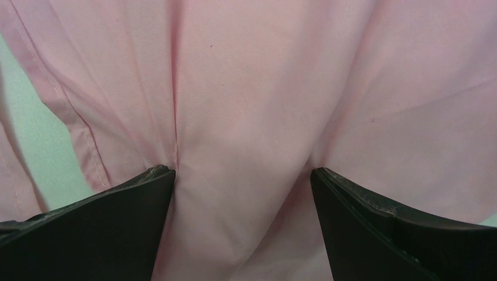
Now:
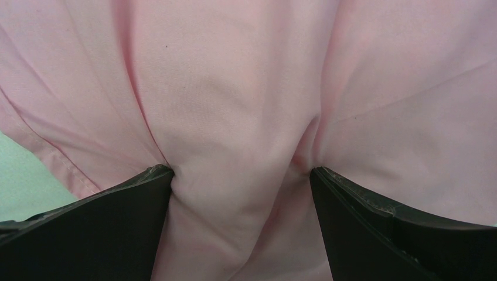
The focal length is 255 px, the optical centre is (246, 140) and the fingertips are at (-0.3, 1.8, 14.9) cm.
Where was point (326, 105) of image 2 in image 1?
[346, 108]
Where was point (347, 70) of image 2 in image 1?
[368, 77]
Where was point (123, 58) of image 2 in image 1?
[169, 51]
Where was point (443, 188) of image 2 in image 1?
[442, 189]
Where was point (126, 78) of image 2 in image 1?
[167, 70]
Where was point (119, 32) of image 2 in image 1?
[169, 27]
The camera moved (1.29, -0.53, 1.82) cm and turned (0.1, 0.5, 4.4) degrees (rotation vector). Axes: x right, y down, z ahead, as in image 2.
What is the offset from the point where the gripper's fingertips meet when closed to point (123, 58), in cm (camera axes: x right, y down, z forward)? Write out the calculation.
Same point in image 1: (169, 51)
Lens distortion: small
Corrected for the turn = (169, 51) rotated by (-0.1, -0.5, -4.4) degrees = (160, 58)
Disparity in x = 160 - 123 = 37 px
Pixels from centre = 160 - 246 = -86 px
Depth = (focal length × move right - pixels from centre × move ahead) / disparity = (255 × 1.29 - (-86) × 1.82) / 37 = (328.95 - (-156.52)) / 37 = 485.47 / 37 = 13.1 cm
Right of the camera = (x - centre x) × depth / focal length = (123 - 246) × 13.1 / 255 = -6.3 cm
Down from the camera = (y - centre y) × depth / focal length = (58 - 140) × 13.1 / 255 = -4.2 cm
From the fingertips = (right, down, depth) - fingertips = (-6.3, -4.2, 13.1) - (-0.3, 1.8, 14.9) = (-6.0, -6.0, -1.8) cm
Between the fingers? no
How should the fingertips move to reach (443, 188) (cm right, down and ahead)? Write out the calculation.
Same point in image 1: (442, 189)
Lens distortion: small
Corrected for the turn = (442, 189) rotated by (-0.1, -0.5, -4.4) degrees = (442, 174)
Disparity in y = 174 - 188 = -14 px
Pixels from centre = 174 - 140 = 34 px
Depth = (focal length × move down - pixels from centre × move ahead) / disparity = (255 × (-0.53) - 34 × 1.82) / (-14) = (-135.15 - 61.88) / (-14) = -197.03 / (-14) = 14.1 cm
Right of the camera ≈ 11.1 cm
Down from the camera ≈ 2.7 cm
From the fingertips = (right, down, depth) - fingertips = (11.1, 2.7, 14.1) - (-0.3, 1.8, 14.9) = (11.4, 0.9, -0.8) cm
Between the fingers? no
